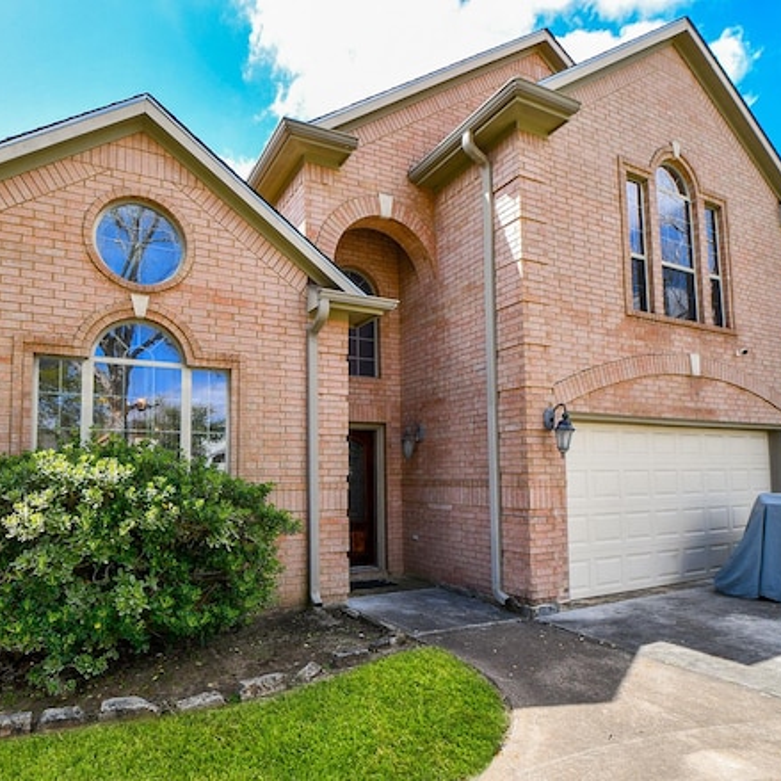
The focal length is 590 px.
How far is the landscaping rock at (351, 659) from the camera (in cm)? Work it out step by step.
Endpoints: (333, 661), (370, 652)
Real size: about 33.0 cm
Apparent size = sqrt((370 - 333)^2 + (661 - 652)^2) = 38 px
Depth = focal length * real size / apparent size = 590 * 33.0 / 38 = 512.4 cm
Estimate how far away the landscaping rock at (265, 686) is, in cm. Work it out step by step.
Endpoints: (238, 692), (287, 680)
Real size: about 38.2 cm
Apparent size = sqrt((287 - 238)^2 + (692 - 680)^2) = 50 px
Depth = focal length * real size / apparent size = 590 * 38.2 / 50 = 450.8 cm
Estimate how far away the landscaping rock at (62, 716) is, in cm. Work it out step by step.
Endpoints: (38, 721), (86, 715)
Real size: about 33.1 cm
Apparent size = sqrt((86 - 38)^2 + (721 - 715)^2) = 48 px
Depth = focal length * real size / apparent size = 590 * 33.1 / 48 = 406.9 cm
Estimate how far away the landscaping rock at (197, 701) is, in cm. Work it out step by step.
Endpoints: (174, 705), (224, 697)
Real size: about 36.2 cm
Apparent size = sqrt((224 - 174)^2 + (705 - 697)^2) = 51 px
Depth = focal length * real size / apparent size = 590 * 36.2 / 51 = 418.8 cm
